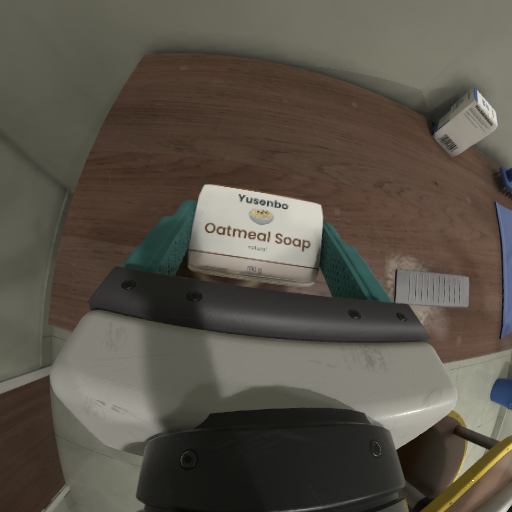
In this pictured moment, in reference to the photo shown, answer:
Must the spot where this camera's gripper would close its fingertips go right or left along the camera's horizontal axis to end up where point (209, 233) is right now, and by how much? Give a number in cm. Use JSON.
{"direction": "left", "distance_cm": 3.2}

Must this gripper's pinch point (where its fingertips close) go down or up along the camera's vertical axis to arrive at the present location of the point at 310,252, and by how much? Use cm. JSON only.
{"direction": "down", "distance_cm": 2.1}

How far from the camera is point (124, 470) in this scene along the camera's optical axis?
785mm

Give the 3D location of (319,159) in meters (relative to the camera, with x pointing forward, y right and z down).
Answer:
(0.272, 0.076, -0.116)

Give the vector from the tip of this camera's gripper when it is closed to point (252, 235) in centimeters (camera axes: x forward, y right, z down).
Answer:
(-2.2, -0.4, 1.0)

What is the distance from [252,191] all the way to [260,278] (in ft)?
0.199

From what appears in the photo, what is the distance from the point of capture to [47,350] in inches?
32.14

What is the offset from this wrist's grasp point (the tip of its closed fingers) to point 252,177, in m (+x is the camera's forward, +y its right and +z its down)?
(0.072, -0.005, -0.062)

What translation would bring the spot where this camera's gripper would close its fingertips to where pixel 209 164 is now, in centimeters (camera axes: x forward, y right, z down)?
(6.9, -5.2, -7.7)

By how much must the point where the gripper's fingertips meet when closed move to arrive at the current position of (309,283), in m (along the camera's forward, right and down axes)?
(-0.017, 0.036, 0.043)

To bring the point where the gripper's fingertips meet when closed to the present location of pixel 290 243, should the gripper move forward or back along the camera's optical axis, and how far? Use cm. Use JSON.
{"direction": "back", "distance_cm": 2.0}

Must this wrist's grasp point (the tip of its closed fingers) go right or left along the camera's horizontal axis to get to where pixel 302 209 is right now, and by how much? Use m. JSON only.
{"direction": "right", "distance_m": 0.032}

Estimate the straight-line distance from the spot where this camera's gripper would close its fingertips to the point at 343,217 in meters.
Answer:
0.127

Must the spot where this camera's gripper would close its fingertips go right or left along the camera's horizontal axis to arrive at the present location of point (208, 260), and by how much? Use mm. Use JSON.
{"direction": "left", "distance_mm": 32}

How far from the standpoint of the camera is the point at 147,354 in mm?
47

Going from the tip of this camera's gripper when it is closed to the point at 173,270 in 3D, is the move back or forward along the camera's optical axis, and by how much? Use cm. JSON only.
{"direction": "back", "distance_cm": 6.0}

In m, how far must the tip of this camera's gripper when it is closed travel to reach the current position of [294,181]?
0.106

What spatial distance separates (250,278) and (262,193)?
0.196 feet

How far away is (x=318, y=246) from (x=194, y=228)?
0.281ft

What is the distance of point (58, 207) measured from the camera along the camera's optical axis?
2.849 feet
